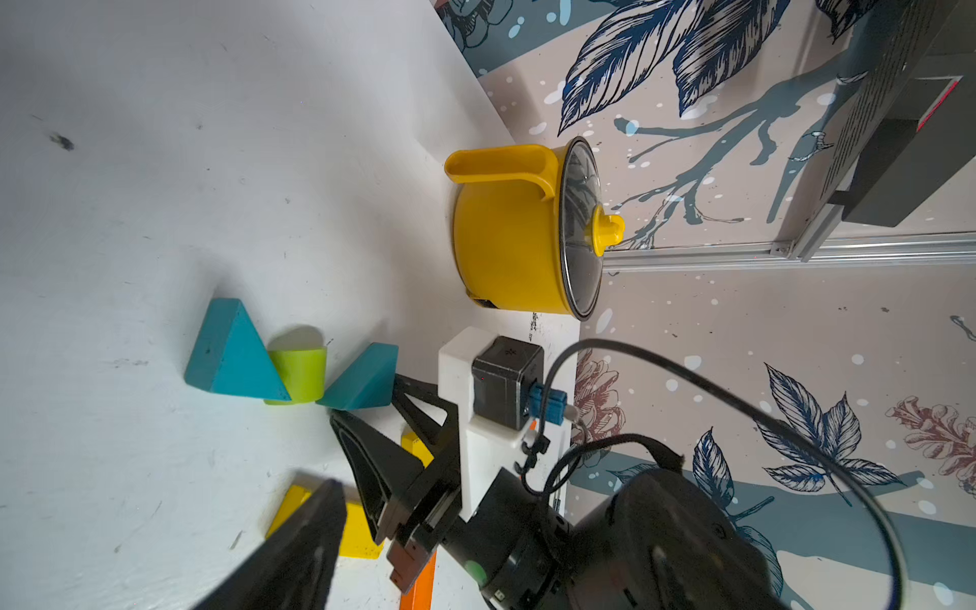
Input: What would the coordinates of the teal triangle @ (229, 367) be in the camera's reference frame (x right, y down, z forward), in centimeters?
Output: (-11.9, 3.0, 15.9)
